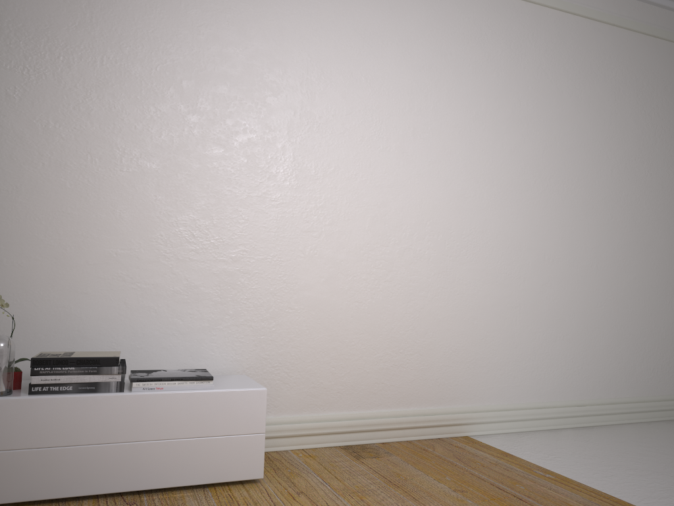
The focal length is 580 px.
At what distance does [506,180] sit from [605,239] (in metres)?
0.93

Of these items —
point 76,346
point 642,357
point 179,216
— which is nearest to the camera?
point 76,346

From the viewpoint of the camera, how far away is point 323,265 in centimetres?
333

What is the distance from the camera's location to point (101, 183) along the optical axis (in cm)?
289

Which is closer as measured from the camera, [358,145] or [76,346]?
[76,346]

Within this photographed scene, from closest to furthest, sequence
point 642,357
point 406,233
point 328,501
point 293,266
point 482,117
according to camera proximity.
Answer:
point 328,501 < point 293,266 < point 406,233 < point 482,117 < point 642,357

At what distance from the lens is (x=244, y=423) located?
259 cm

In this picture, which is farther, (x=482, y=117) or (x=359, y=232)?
(x=482, y=117)

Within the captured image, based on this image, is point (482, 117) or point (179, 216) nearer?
point (179, 216)

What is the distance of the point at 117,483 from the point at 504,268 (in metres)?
2.56

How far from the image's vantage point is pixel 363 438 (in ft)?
11.0

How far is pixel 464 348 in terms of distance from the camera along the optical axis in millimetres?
3671

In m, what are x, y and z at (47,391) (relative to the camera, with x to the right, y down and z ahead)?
(-1.25, 0.55, 2.33)

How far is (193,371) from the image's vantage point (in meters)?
2.71

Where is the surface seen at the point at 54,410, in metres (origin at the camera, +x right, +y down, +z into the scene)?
(-1.20, 0.62, 2.30)

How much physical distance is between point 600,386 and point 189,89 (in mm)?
3313

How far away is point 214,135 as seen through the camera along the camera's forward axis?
3125mm

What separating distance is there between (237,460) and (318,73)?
2135mm

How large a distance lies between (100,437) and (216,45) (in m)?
2.05

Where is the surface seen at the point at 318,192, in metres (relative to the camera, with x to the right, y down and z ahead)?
(-0.24, -0.35, 3.34)

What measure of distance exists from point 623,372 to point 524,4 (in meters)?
2.68

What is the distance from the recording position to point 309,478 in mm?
2705

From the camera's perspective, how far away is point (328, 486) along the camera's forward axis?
260cm
